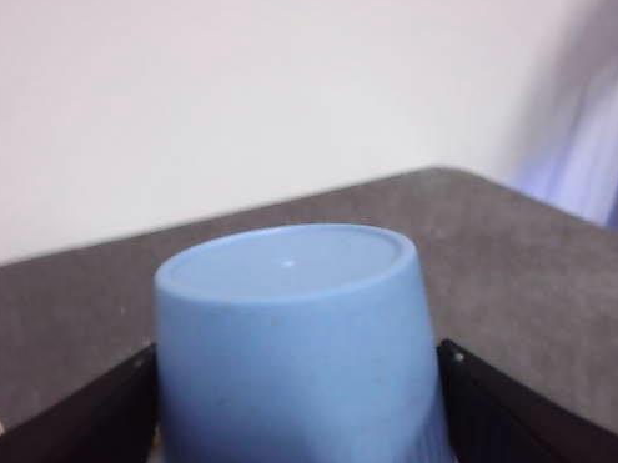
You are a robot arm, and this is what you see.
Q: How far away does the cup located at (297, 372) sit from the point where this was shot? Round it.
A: About 0.10 m.
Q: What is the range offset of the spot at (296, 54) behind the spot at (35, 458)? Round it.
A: About 0.59 m.
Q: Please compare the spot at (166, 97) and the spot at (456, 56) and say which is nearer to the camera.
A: The spot at (166, 97).
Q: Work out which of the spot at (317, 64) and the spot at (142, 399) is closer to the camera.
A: The spot at (142, 399).
